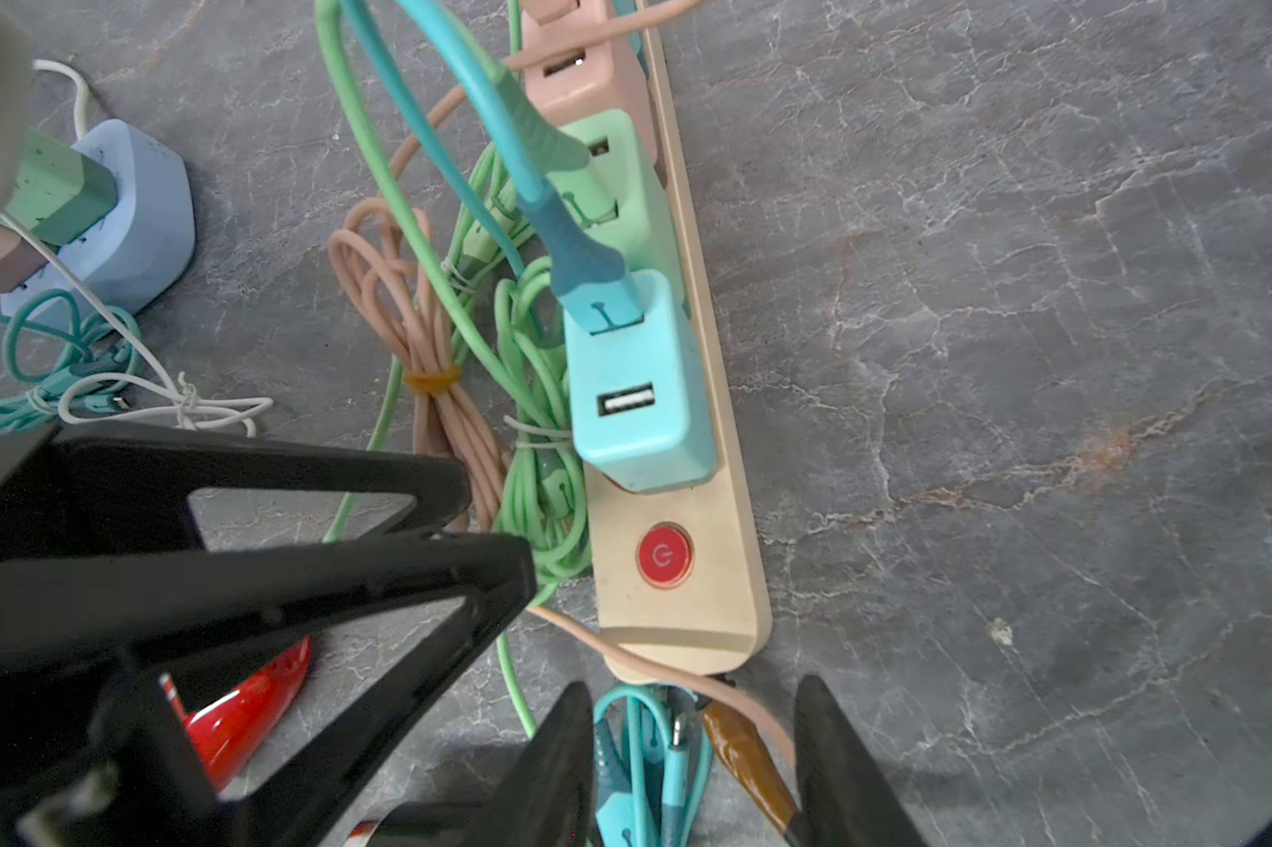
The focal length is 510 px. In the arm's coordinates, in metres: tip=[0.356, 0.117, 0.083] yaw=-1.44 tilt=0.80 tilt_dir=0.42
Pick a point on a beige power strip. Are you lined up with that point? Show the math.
Beige power strip: pixel (679, 602)
Spot straight below the gripper: (752, 665)
Gap right in the image ≈ -0.011 m
Gap up in the image ≈ 0.018 m
Image right, in the arm's axes = (cos(yaw), sin(yaw)) = (cos(-1.44), sin(-1.44)) = (0.130, -0.991)
Image up, in the arm's axes = (-sin(yaw), cos(yaw)) = (0.991, 0.130)
Move = gap right * image right + gap up * image up = -0.011 * (0.130, -0.991) + 0.018 * (0.991, 0.130) = (0.016, 0.013) m
New position = tip + move = (0.356, 0.117) + (0.016, 0.013) = (0.372, 0.130) m
Distance to move = sqrt(0.016^2 + 0.013^2) = 0.021 m
Lined up (within 0.02 m)? 0.021 >= 0.02, so no
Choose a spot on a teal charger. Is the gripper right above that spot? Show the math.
Teal charger: pixel (639, 404)
Spot straight below the gripper: (752, 665)
Gap right in the image ≈ -0.009 m
Gap up in the image ≈ 0.055 m
Image right, in the arm's axes = (cos(yaw), sin(yaw)) = (cos(-1.44), sin(-1.44)) = (0.130, -0.991)
Image up, in the arm's axes = (-sin(yaw), cos(yaw)) = (0.991, 0.130)
Move = gap right * image right + gap up * image up = -0.009 * (0.130, -0.991) + 0.055 * (0.991, 0.130) = (0.053, 0.016) m
New position = tip + move = (0.356, 0.117) + (0.053, 0.016) = (0.409, 0.133) m
Distance to move = sqrt(0.053^2 + 0.016^2) = 0.055 m
Lined up (within 0.02 m)? 0.055 >= 0.02, so no
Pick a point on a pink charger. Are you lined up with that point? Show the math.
Pink charger: pixel (582, 72)
Spot straight below the gripper: (752, 665)
Gap right in the image ≈ -0.027 m
Gap up in the image ≈ 0.144 m
Image right, in the arm's axes = (cos(yaw), sin(yaw)) = (cos(-1.44), sin(-1.44)) = (0.130, -0.991)
Image up, in the arm's axes = (-sin(yaw), cos(yaw)) = (0.991, 0.130)
Move = gap right * image right + gap up * image up = -0.027 * (0.130, -0.991) + 0.144 * (0.991, 0.130) = (0.139, 0.045) m
New position = tip + move = (0.356, 0.117) + (0.139, 0.045) = (0.495, 0.162) m
Distance to move = sqrt(0.139^2 + 0.045^2) = 0.146 m
Lined up (within 0.02 m)? 0.146 >= 0.02, so no
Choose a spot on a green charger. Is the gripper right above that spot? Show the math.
Green charger: pixel (623, 182)
Spot straight below the gripper: (752, 665)
Gap right in the image ≈ -0.017 m
Gap up in the image ≈ 0.113 m
Image right, in the arm's axes = (cos(yaw), sin(yaw)) = (cos(-1.44), sin(-1.44)) = (0.130, -0.991)
Image up, in the arm's axes = (-sin(yaw), cos(yaw)) = (0.991, 0.130)
Move = gap right * image right + gap up * image up = -0.017 * (0.130, -0.991) + 0.113 * (0.991, 0.130) = (0.110, 0.032) m
New position = tip + move = (0.356, 0.117) + (0.110, 0.032) = (0.466, 0.149) m
Distance to move = sqrt(0.110^2 + 0.032^2) = 0.115 m
Lined up (within 0.02 m)? 0.115 >= 0.02, so no
